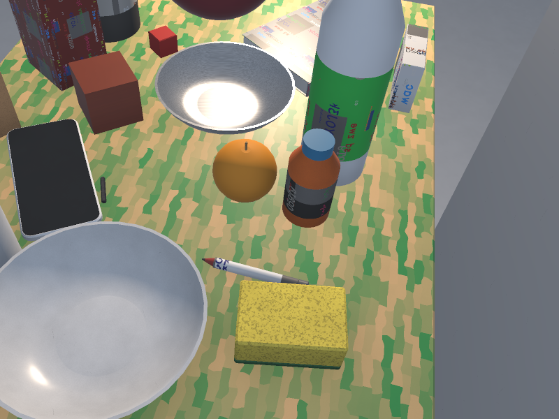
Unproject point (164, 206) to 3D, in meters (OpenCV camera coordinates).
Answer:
(-0.121, -0.003, 0.577)

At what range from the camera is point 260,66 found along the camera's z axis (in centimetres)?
70.6

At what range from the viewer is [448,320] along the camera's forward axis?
1.06 meters

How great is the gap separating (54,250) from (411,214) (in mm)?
365

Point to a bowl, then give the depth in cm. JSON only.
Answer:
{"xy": [96, 321], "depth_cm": 48.5}

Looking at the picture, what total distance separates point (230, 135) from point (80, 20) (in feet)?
0.72

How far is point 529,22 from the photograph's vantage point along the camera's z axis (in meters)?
2.35

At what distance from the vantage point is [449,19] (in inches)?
91.10

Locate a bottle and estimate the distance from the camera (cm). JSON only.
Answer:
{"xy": [311, 179], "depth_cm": 51.9}

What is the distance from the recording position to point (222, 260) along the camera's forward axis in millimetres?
529

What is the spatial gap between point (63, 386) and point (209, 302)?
0.461 ft

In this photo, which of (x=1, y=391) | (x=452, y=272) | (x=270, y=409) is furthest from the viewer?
(x=452, y=272)

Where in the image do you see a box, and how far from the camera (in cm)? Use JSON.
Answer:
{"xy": [409, 68], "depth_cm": 65.6}

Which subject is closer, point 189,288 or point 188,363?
point 188,363

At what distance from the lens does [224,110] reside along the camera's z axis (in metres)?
0.67

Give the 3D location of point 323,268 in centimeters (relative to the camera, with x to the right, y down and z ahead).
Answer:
(4.4, 5.9, 54.5)

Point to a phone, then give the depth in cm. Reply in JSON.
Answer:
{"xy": [52, 178], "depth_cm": 57.7}

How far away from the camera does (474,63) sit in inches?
83.93

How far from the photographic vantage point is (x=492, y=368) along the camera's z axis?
0.80m

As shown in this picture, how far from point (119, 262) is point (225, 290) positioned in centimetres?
10.2

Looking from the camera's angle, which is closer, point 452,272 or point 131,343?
point 131,343
